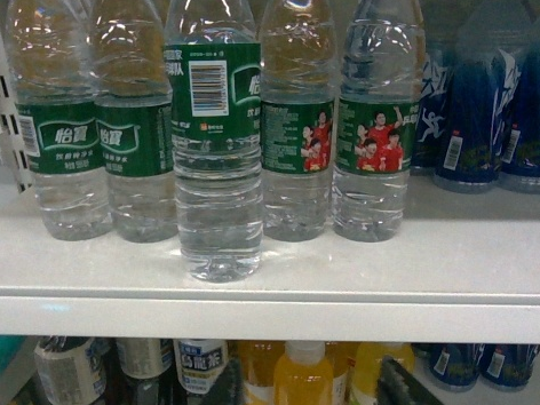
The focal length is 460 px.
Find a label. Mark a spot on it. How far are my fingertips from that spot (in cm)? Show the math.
Where the fingertips would meet: pixel (304, 373), depth: about 10.1 cm
Label: pixel (57, 132), depth: about 36.0 cm
Ahead = object depth - fingertip depth = 36.0 - 10.1 = 25.9 cm
Right of the fingertips: about -17.2 cm
Down from the fingertips: about -13.2 cm
Straight-line distance = sqrt(ahead^2 + right^2 + down^2) = sqrt(25.9^2 + (-17.2)^2 + (-13.2)^2) = 33.8 cm
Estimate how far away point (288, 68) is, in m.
0.337
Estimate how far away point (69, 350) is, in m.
0.470
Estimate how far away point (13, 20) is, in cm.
33.7
